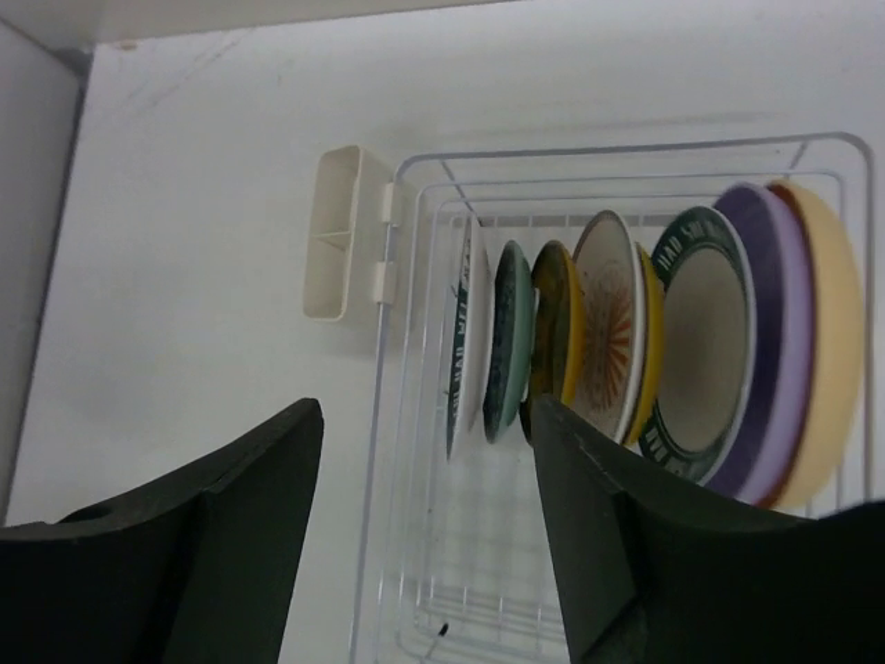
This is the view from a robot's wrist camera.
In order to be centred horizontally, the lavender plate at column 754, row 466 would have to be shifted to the left.
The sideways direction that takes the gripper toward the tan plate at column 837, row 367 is right.
